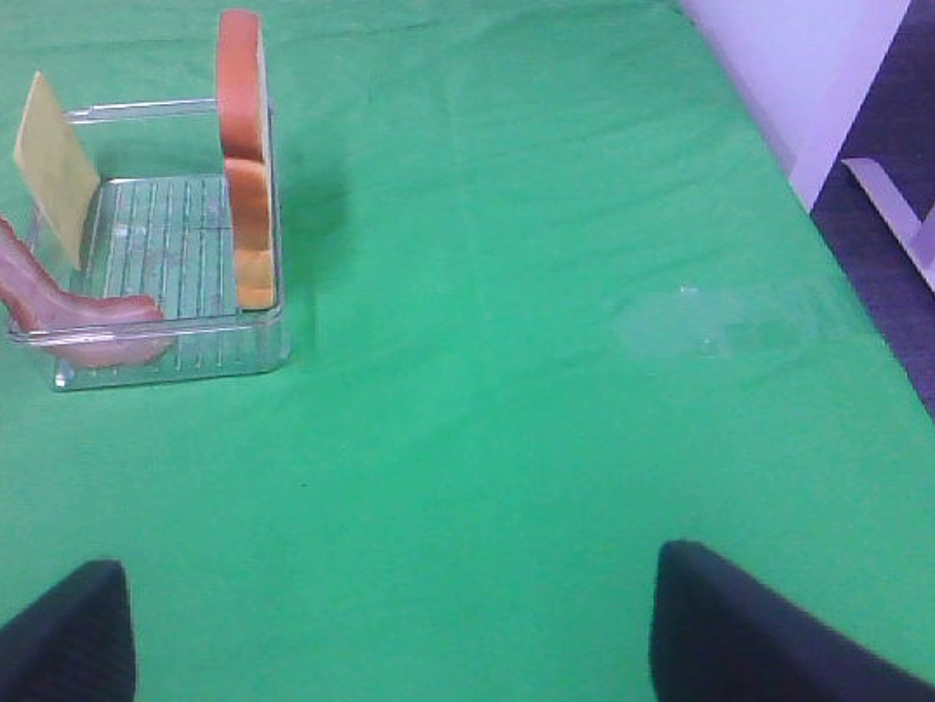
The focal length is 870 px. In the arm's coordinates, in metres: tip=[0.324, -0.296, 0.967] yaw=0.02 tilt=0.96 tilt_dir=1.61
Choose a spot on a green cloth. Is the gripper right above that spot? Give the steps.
Green cloth: at (586, 346)
Where the gripper would land: below the image
Offset right in the image ~ 0.113 m
Offset up in the image ~ 0.238 m
Image right, in the arm's axes = (cos(yaw), sin(yaw)) = (cos(0.02), sin(0.02)) = (1.000, 0.020)
Image up, in the arm's axes = (-sin(yaw), cos(yaw)) = (-0.020, 1.000)
Move = offset right * image right + offset up * image up = 0.113 * (1.000, 0.020) + 0.238 * (-0.020, 1.000) = (0.108, 0.240) m
Target = tip + move = (0.324, -0.296) + (0.108, 0.240) = (0.432, -0.056) m
Distance to move = sqrt(0.108**2 + 0.240**2) = 0.263 m
Lined up (within 0.02 m)? 0.263 >= 0.02, so no
